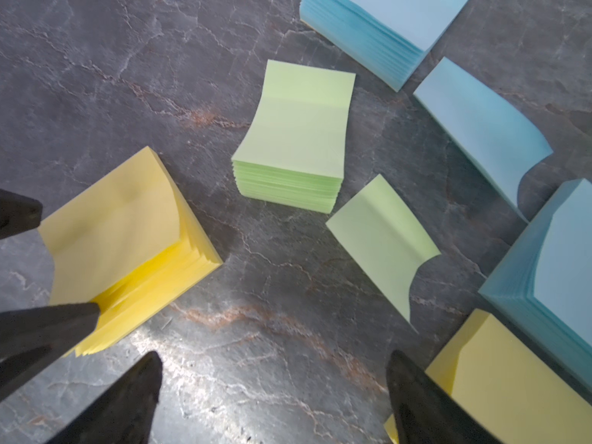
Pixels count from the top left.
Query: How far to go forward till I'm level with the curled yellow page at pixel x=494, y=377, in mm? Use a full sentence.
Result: Depth-wise, along the approach, the curled yellow page at pixel x=494, y=377 lies in front of the fingers by 17 mm.
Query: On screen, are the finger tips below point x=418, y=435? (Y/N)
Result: N.
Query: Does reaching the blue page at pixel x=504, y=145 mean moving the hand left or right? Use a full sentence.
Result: Relative to the gripper, the blue page at pixel x=504, y=145 is on the right.
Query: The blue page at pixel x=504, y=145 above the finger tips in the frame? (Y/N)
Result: Y.
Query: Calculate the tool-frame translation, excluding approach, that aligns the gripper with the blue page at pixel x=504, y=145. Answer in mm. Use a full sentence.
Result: To line the gripper up with the blue page at pixel x=504, y=145 in its own frame, it should move 127 mm to the right and 60 mm up.
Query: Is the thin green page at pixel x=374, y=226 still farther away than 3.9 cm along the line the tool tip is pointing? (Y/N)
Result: Y
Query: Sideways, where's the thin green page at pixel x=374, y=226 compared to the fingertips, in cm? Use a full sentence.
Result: To be in line with the thin green page at pixel x=374, y=226, the fingertips should slide 5.8 cm to the right.
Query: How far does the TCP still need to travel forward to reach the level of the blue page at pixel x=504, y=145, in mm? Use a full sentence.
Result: The axial distance from the jaws to the blue page at pixel x=504, y=145 is 82 mm.
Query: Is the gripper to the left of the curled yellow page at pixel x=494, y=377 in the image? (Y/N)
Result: Y
